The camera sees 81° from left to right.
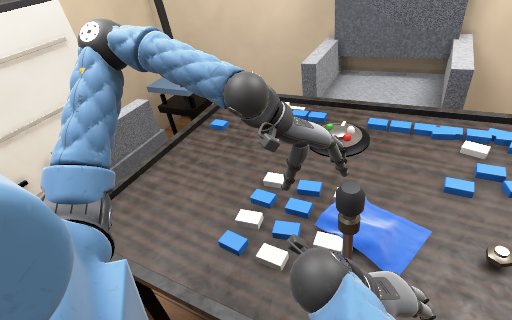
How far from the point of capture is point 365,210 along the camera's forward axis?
93.6 centimetres

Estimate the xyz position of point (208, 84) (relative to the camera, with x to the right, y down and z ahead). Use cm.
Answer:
(-7.3, -11.6, 46.5)

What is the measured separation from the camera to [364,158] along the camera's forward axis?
1155 mm

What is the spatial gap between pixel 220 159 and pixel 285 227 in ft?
1.628

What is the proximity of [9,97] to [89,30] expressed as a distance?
120.9 centimetres

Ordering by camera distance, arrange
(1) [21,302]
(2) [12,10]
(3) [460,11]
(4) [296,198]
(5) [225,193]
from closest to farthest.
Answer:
1. (1) [21,302]
2. (4) [296,198]
3. (5) [225,193]
4. (2) [12,10]
5. (3) [460,11]

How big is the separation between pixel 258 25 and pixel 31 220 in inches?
94.78

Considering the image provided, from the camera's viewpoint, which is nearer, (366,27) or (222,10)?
(366,27)

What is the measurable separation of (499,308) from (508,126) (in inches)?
32.55

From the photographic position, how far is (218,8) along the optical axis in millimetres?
2395

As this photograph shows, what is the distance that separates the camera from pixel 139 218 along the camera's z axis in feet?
3.502

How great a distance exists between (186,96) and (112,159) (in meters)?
0.904

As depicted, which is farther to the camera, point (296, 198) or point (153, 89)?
point (153, 89)

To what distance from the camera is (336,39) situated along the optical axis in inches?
78.37

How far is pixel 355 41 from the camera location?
1942 millimetres

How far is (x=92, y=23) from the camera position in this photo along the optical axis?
0.526m

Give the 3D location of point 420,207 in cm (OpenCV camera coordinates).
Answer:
(50.6, 14.6, 92.7)

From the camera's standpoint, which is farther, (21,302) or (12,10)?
(12,10)

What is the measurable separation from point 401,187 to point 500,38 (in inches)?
53.38

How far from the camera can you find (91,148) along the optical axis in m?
0.496

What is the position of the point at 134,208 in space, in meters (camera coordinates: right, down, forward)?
(-0.449, 0.179, 1.114)

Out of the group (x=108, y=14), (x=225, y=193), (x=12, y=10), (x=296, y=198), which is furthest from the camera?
(x=108, y=14)

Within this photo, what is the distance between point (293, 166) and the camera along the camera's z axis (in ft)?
1.781
